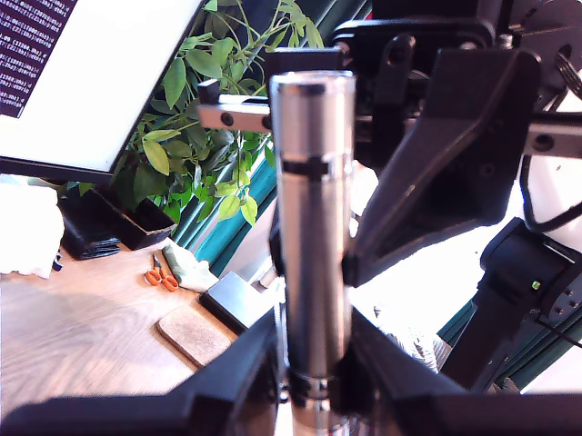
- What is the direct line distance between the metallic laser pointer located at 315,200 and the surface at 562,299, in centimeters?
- ~39.3 centimeters
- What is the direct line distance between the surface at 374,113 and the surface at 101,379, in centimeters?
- ~40.9 centimeters
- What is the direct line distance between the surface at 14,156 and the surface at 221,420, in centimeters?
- ~44.1 centimeters
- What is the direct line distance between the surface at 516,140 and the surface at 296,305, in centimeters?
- ~9.1 centimeters
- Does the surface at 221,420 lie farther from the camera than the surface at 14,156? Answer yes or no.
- No
